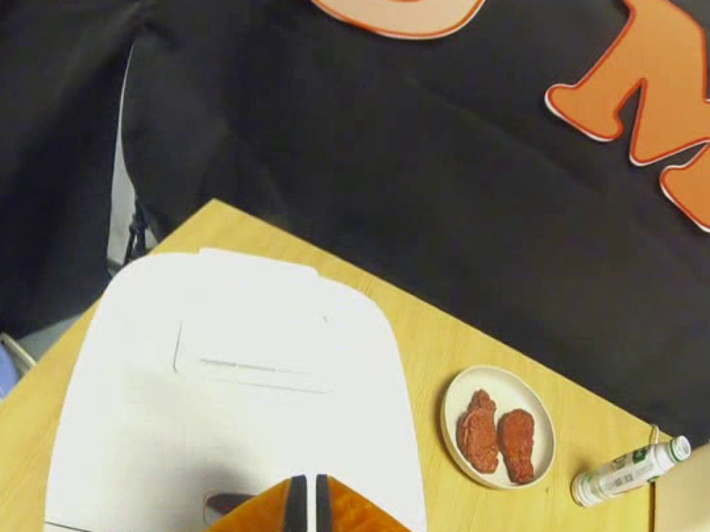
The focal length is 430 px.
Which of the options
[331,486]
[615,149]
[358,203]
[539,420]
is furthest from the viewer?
[358,203]

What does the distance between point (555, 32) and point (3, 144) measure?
0.836 meters

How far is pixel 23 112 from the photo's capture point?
490 mm

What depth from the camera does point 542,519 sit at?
427 mm

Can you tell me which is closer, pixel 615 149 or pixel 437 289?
pixel 615 149

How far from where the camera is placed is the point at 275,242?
0.689m

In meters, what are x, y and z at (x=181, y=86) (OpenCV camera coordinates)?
(-0.321, -0.408, 0.701)

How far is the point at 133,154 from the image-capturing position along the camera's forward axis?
2.722 feet

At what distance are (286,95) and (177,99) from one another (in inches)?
9.83

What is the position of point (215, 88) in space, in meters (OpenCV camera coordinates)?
(-0.245, -0.382, 0.689)

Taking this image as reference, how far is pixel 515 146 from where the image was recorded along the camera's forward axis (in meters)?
0.542

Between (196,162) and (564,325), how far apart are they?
79.2 centimetres

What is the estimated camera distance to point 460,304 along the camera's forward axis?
724mm

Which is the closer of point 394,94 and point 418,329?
point 394,94

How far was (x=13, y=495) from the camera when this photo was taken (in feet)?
0.830

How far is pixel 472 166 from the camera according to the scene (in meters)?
0.586

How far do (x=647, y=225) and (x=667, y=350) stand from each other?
279 millimetres
